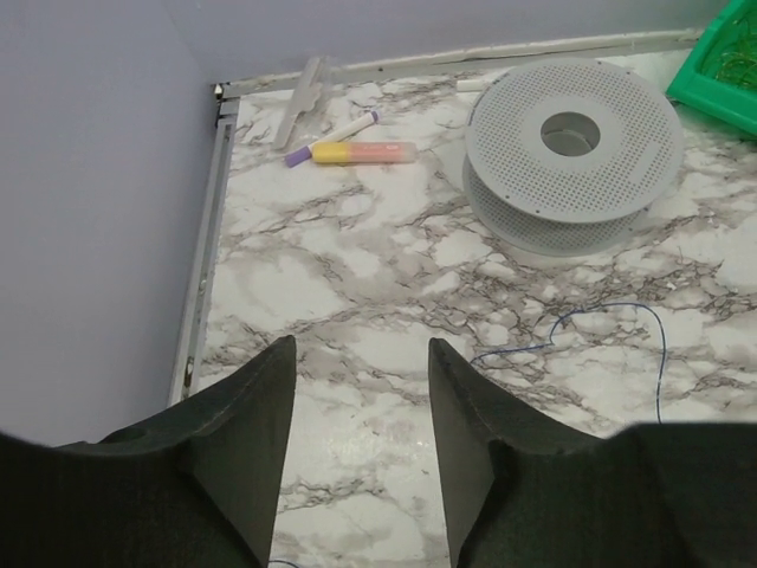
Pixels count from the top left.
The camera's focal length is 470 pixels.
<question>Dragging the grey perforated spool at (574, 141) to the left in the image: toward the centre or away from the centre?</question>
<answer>Toward the centre</answer>
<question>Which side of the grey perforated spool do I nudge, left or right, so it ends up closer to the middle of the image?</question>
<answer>Right</answer>
